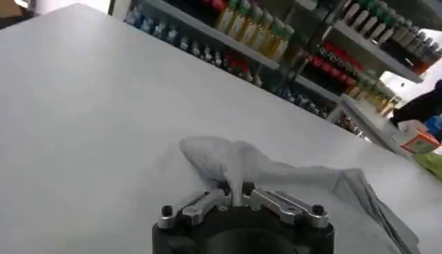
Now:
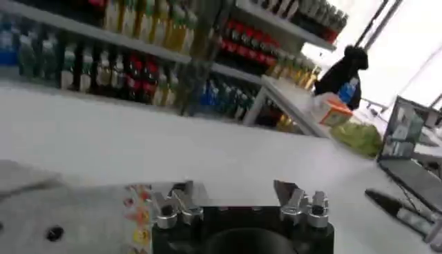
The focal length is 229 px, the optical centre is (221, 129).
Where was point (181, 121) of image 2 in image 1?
[299, 109]
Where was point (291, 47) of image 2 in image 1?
[371, 73]
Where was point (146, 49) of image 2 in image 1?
[242, 50]
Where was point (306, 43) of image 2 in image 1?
[387, 72]
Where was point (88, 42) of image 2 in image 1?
[197, 37]
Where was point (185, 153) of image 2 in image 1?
[309, 131]
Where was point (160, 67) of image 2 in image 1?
[248, 69]
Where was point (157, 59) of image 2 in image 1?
[248, 61]
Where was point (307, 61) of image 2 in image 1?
[386, 89]
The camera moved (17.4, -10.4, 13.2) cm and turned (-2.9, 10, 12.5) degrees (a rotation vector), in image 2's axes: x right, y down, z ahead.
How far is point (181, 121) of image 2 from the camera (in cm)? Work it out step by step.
In image 1: (299, 109)
Lens distortion: small
Without the rotation = (299, 109) rotated by (2.9, -10, -12.5) degrees = (250, 87)
Disparity in x = 250 - 181 = 69 px
Pixels from centre = 250 - 221 = 29 px
Depth = (focal length × move right - pixels from centre × move ahead) / disparity = (229 × 17.4 - 29 × 13.2) / 69 = (3984.6 - 382.8) / 69 = 3601.8 / 69 = 52.2 cm
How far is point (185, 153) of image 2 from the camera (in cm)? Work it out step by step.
In image 1: (309, 131)
Lens distortion: small
Without the rotation = (309, 131) rotated by (2.9, -10, -12.5) degrees = (263, 106)
Disparity in x = 263 - 185 = 78 px
Pixels from centre = 263 - 221 = 42 px
Depth = (focal length × move right - pixels from centre × move ahead) / disparity = (229 × 17.4 - 42 × 13.2) / 78 = (3984.6 - 554.4) / 78 = 3430.2 / 78 = 44.0 cm
